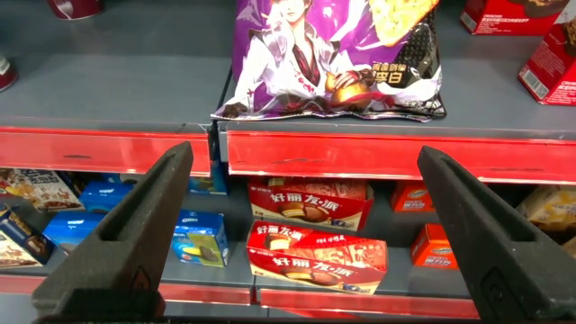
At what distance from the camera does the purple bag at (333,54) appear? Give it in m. 0.206 meters or so.
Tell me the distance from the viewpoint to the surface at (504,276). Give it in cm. 7.2 centimeters.
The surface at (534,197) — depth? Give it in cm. The depth is 56.8 centimeters.
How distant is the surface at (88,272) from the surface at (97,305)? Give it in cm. They're about 0.8 centimeters apart.
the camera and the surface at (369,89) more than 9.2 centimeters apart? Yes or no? Yes.
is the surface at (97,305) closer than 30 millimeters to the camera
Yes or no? No.
